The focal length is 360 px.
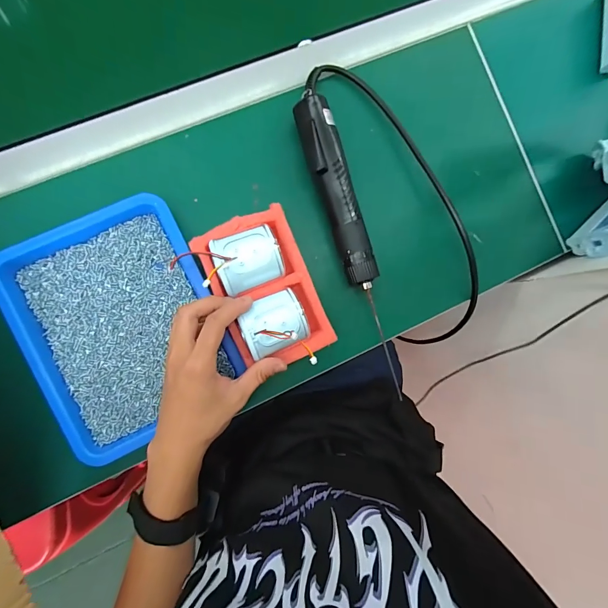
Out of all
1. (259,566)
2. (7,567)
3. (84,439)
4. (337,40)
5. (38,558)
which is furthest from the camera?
(337,40)

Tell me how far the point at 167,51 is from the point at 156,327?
23.53 inches

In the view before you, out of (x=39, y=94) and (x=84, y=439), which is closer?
(x=84, y=439)

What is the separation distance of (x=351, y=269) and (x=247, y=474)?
244 mm

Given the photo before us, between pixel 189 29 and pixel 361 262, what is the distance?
63.7 centimetres

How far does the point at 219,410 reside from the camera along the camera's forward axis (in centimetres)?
29.3

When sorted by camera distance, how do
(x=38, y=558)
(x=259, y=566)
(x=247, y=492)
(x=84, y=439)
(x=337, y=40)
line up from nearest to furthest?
(x=259, y=566) → (x=84, y=439) → (x=247, y=492) → (x=38, y=558) → (x=337, y=40)

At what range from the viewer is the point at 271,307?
1.048ft

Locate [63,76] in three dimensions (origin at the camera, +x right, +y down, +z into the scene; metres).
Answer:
(-0.372, -0.351, 0.539)

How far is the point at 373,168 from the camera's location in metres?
0.420

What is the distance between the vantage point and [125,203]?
340mm

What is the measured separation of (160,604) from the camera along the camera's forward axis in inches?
11.64

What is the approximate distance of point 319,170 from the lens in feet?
1.167

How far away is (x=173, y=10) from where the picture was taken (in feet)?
2.108

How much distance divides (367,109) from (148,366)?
0.363 m

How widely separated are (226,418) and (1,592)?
18.1 centimetres

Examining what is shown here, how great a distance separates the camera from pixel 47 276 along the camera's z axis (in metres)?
0.334

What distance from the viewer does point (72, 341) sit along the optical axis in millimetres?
334

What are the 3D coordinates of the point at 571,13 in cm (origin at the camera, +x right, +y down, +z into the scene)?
(34.6, -37.6, 48.1)

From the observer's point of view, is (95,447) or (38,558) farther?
(38,558)

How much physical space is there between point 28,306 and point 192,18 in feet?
2.129

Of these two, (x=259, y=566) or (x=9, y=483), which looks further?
(x=9, y=483)

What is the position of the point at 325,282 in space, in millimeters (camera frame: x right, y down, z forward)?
(23, -23, 396)
